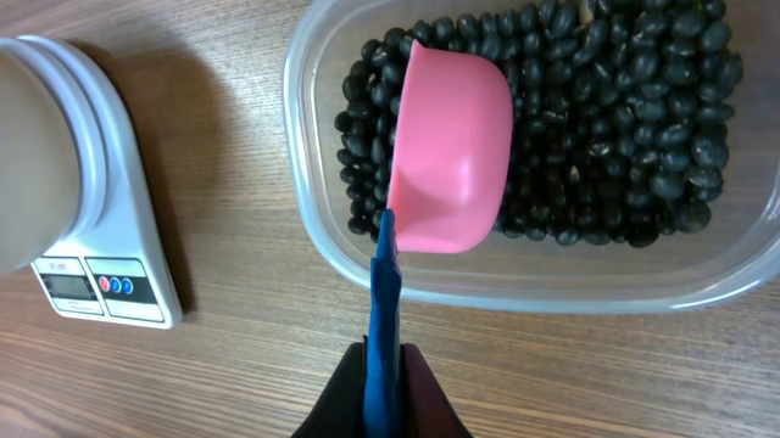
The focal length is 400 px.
Question: Which half of the frame is the worse place to drop a tool that must not touch the part of the bowl at x=521, y=274, right or left?
Answer: Right.

Question: If I push the bowl at x=521, y=274 from its left side, will it move toward the centre or away from the centre of the photo?
Answer: Away from the centre.

